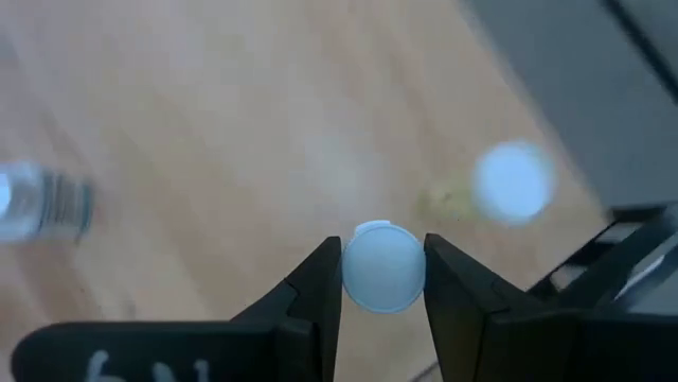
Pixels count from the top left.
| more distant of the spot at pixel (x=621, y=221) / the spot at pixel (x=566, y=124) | The spot at pixel (x=566, y=124). |
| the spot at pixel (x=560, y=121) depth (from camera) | 113.5cm. |
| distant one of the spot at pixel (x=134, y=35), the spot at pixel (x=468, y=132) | The spot at pixel (x=134, y=35). |
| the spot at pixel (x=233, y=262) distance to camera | 30.1cm. |
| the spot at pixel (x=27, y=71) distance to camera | 30.4cm. |
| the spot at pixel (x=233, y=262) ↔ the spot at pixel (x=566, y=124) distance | 121.2cm. |
